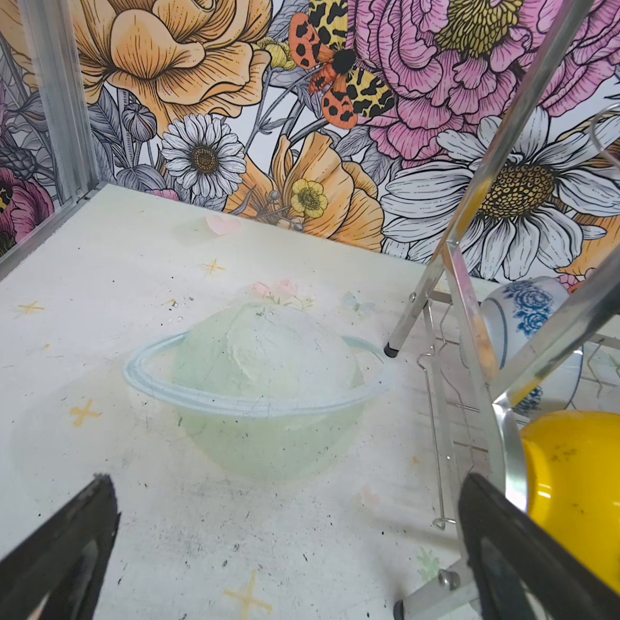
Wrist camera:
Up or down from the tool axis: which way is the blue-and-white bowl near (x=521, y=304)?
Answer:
down
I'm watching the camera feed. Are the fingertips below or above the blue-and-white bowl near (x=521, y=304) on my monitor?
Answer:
below
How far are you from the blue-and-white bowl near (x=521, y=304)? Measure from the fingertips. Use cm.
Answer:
~26.9 cm
